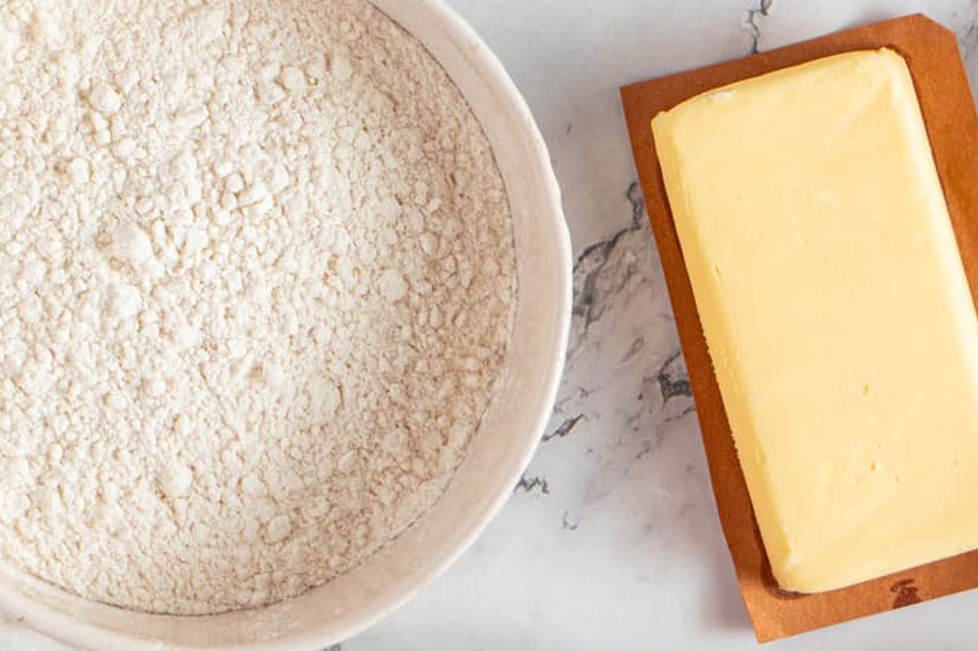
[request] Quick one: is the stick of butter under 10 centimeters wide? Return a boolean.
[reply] true
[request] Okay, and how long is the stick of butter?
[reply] 10.9 centimeters
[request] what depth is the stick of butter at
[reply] 51.8 centimeters
